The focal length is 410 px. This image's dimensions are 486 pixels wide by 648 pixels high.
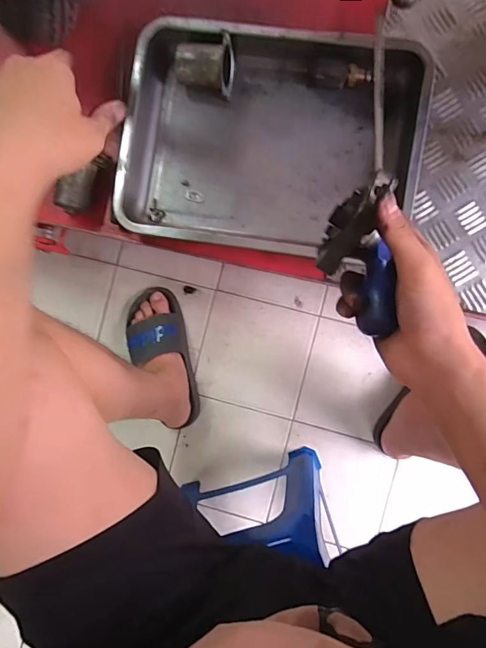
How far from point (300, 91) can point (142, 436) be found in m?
0.624

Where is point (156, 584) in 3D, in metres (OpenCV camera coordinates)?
(-0.082, 0.247, 0.389)

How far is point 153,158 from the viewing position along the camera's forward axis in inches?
23.32

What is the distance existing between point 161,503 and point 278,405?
1.278 feet

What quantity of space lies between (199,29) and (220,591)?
26.51 inches

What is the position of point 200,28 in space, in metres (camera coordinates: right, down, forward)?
(-0.056, -0.394, 0.547)

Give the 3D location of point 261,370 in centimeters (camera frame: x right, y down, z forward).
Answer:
(3.4, 8.6, 76.8)

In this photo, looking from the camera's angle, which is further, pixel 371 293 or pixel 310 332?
pixel 310 332

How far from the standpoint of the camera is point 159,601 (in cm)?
38.8

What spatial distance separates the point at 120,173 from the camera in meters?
0.552

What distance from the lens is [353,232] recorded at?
0.939ft

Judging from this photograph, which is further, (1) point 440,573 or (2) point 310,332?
(2) point 310,332

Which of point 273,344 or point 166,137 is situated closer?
point 166,137

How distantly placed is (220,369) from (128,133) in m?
0.421

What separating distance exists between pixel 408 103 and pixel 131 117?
0.371 metres

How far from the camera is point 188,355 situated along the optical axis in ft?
2.531

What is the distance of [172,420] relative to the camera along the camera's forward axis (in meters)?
0.707

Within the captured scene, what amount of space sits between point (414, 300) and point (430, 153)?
403 millimetres

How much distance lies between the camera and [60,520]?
0.323 m

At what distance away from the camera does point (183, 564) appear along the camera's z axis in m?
0.401

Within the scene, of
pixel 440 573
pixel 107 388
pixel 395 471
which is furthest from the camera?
pixel 395 471

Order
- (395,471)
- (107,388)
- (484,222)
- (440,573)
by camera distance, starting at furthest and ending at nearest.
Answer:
(395,471), (484,222), (107,388), (440,573)

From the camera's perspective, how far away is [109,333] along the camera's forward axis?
0.791m
